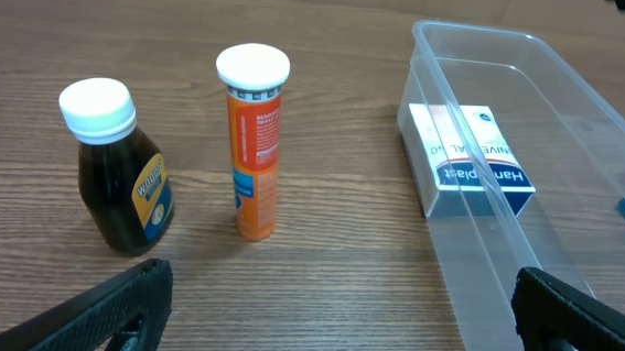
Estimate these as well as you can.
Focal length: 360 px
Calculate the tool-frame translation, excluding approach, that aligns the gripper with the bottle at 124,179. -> 4.6 inches to the left, then 0.9 inches down.
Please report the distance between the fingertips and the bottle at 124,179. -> 6.0 inches.
